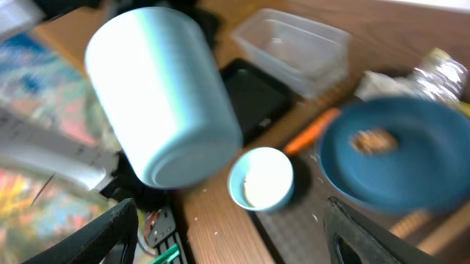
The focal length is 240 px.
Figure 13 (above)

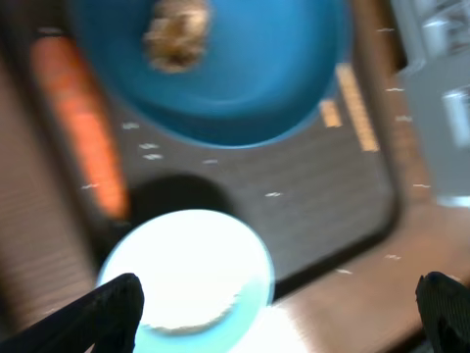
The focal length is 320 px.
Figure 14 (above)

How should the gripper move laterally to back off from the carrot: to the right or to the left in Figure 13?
left
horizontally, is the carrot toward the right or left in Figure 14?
left
